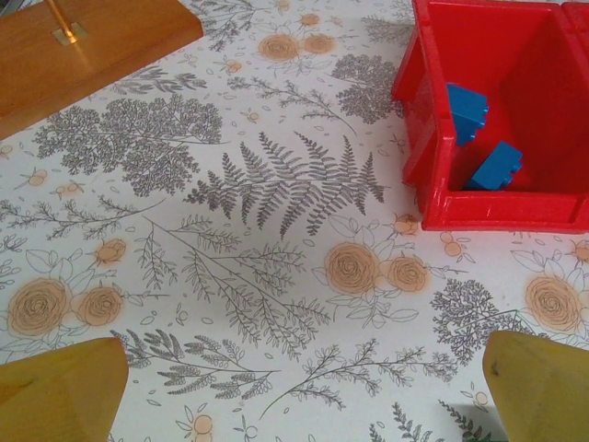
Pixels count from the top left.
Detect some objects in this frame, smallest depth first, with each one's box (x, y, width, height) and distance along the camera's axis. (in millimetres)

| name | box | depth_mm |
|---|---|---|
| blue toy block | [465, 142, 57, 49] | 263 |
| blue toy block | [446, 84, 43, 61] | 290 |
| red plastic bin | [392, 0, 197, 233] | 302 |
| wooden board | [0, 0, 203, 140] | 311 |

